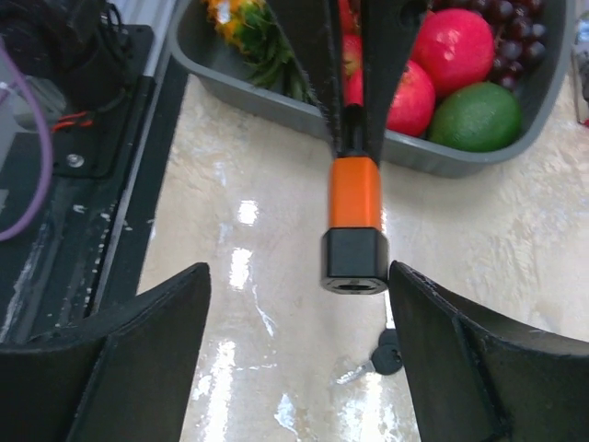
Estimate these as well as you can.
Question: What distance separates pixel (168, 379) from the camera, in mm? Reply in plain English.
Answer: The camera is separated from pixel (168, 379) by 102 millimetres.

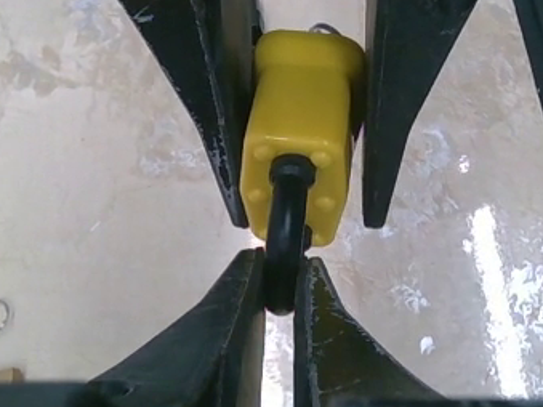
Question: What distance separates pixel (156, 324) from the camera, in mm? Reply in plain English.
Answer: The camera is separated from pixel (156, 324) by 414 millimetres.

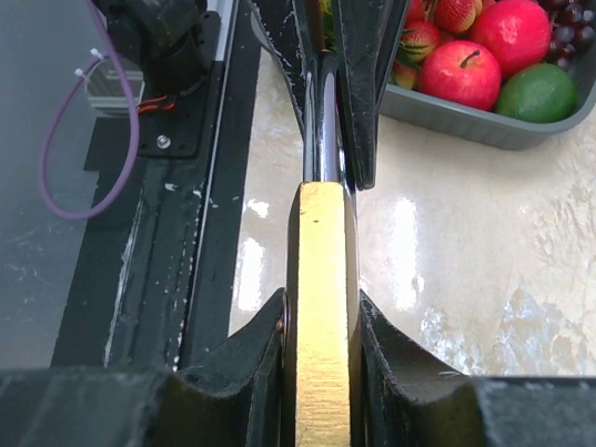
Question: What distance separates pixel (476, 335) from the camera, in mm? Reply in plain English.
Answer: The camera is separated from pixel (476, 335) by 372 millimetres.

